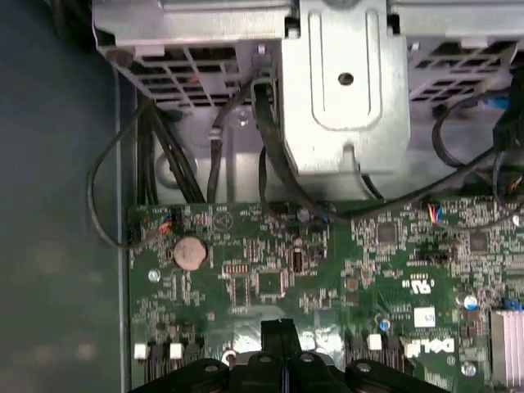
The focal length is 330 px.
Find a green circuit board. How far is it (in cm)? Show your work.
Location: (395, 277)
Endpoints: (130, 293), (500, 299)
Span in the image = √((500 − 130)² + (299 − 293)²) = 370 px
Actual span ≈ 23.3 cm
Depth = focal length × actual span / span in the image = 330 × 23.3 / 370 = 20.8 cm
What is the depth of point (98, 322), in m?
0.171
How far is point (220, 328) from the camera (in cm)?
20.2
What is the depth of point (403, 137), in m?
0.122
